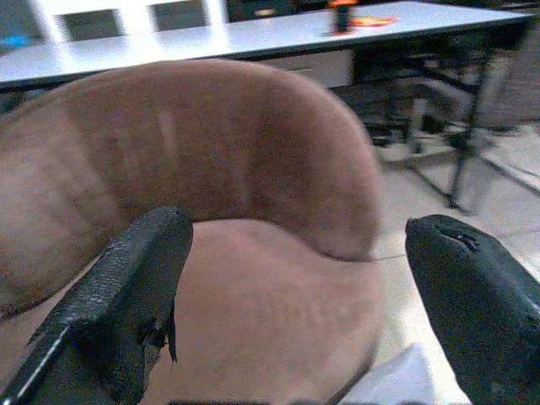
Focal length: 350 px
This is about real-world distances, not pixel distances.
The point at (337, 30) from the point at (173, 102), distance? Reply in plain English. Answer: It's about 52.9 cm.
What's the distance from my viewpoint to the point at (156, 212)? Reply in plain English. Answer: 9.2 cm from the camera.
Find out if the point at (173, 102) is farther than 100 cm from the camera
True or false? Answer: false
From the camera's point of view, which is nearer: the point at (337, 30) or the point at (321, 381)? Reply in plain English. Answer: The point at (321, 381) is closer.
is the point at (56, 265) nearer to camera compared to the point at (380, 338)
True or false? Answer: false
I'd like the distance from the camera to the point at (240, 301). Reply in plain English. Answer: Around 58.7 cm.
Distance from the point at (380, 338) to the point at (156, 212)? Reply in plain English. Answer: About 55.1 cm, straight-line.
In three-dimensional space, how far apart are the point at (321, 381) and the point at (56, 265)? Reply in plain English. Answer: approx 55.4 cm
